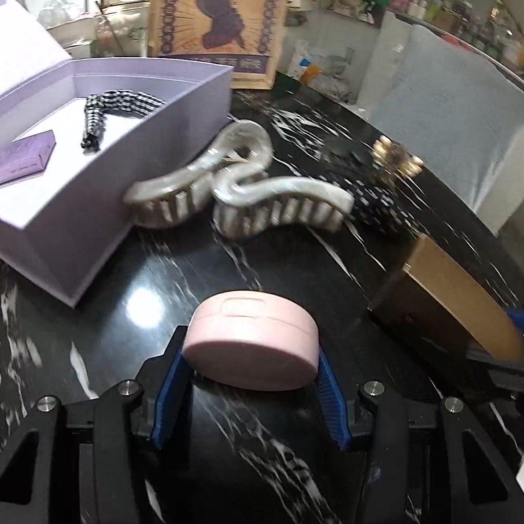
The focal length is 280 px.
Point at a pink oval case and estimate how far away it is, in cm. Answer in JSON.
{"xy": [253, 338], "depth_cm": 8.1}
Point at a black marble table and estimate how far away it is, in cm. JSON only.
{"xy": [19, 326], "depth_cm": 11.4}
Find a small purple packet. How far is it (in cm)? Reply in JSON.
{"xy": [14, 160], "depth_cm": 16.6}
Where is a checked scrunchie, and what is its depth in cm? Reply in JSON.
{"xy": [116, 110], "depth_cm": 24.3}
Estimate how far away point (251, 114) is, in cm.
27.1
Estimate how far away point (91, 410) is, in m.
0.068
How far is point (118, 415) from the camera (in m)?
0.062
